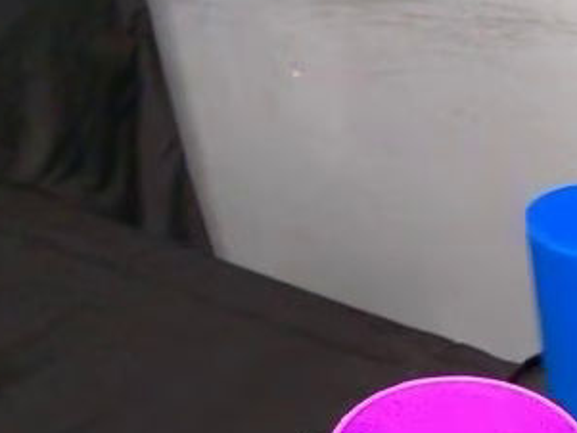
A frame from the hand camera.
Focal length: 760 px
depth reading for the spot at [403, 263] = 916mm
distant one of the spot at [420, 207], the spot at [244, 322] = the spot at [420, 207]
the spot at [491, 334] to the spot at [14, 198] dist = 543mm
